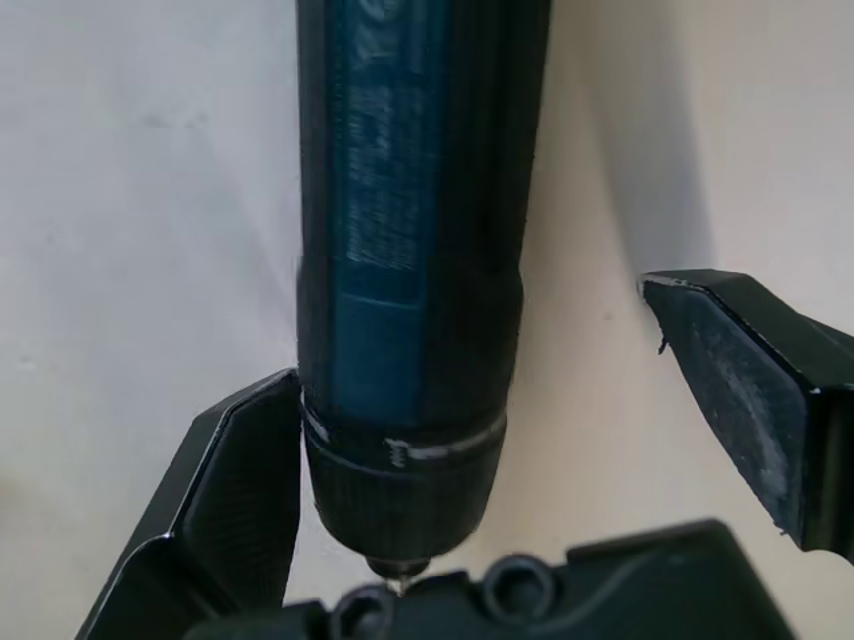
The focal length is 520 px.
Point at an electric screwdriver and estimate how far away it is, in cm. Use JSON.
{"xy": [419, 90], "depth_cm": 6.2}
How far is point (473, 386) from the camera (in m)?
0.079
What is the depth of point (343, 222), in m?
0.068
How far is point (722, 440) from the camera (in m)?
0.079
